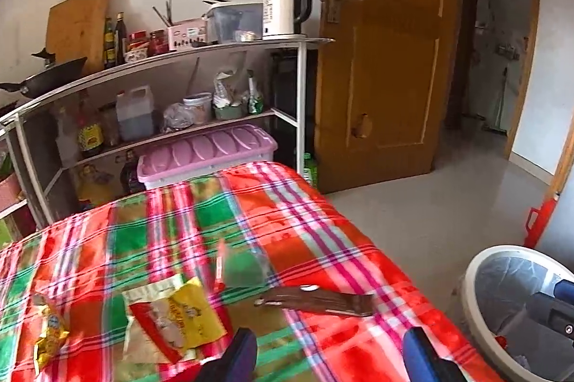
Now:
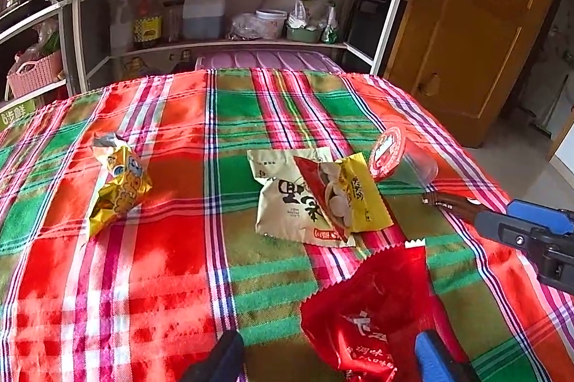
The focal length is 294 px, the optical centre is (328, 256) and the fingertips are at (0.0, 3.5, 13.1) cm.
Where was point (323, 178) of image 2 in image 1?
[154, 316]
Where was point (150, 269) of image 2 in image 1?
out of view
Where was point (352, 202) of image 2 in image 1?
[185, 325]
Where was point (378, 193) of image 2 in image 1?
[217, 306]
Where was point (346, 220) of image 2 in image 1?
[178, 342]
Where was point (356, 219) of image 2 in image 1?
[189, 338]
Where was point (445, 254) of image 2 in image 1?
[268, 352]
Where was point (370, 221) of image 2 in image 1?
[204, 336]
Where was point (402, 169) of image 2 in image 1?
[246, 272]
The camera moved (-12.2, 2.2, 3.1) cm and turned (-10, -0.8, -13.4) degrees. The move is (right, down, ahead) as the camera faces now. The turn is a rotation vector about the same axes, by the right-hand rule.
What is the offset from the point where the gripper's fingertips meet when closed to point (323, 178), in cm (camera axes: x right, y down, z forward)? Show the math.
Match in image 1: (154, 316)
Lens distortion: too large to triangulate
Depth ≈ 15.3 cm
Right of the camera = (x - centre x) * depth / focal length = (323 - 328) * 15.3 / 294 = -0.3 cm
Down from the camera = (y - centre y) * depth / focal length = (178 - 256) * 15.3 / 294 = -4.1 cm
From the fingertips = (right, down, depth) - fingertips = (-0.3, -4.1, 15.3) - (0.0, 3.5, 13.1) = (-0.3, -7.6, 2.2) cm
Would closing now pinch that exact spot? no
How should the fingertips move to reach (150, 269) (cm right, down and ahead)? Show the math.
Match in image 1: out of view, so can't triangulate
Depth ≈ 12.7 cm
Right of the camera ≈ -8.9 cm
Down from the camera ≈ 0.6 cm
From the fingertips = (right, down, depth) - fingertips = (-8.9, 0.6, 12.7) - (0.0, 3.5, 13.1) = (-8.9, -2.9, -0.4) cm
Would closing now pinch that exact spot? no
